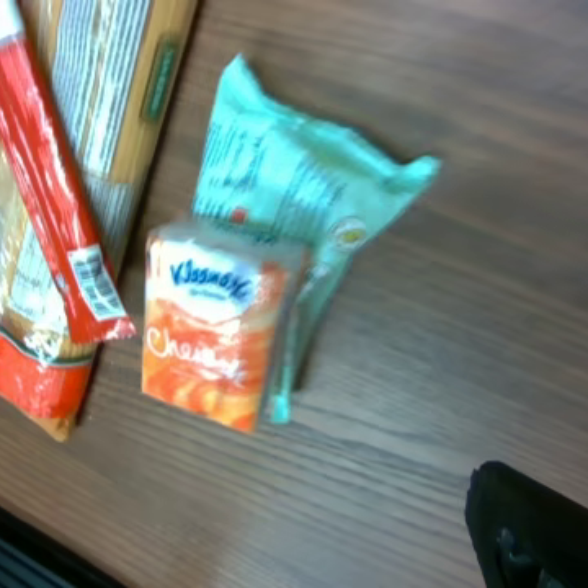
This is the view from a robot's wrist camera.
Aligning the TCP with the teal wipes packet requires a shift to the right.
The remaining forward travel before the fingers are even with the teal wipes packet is 10.8 centimeters.
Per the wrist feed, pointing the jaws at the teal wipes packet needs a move up.
